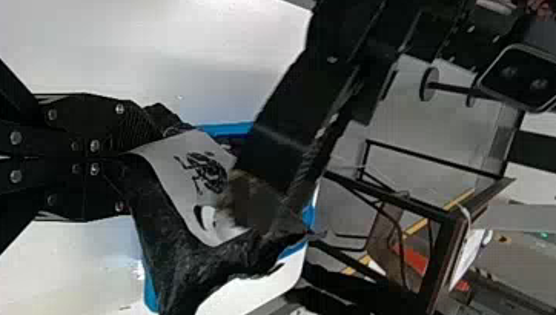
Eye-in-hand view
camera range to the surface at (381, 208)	196 cm
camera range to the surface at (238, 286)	64 cm
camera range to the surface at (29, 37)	31 cm
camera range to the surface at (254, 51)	53 cm
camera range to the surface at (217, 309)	61 cm
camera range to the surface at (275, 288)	74 cm
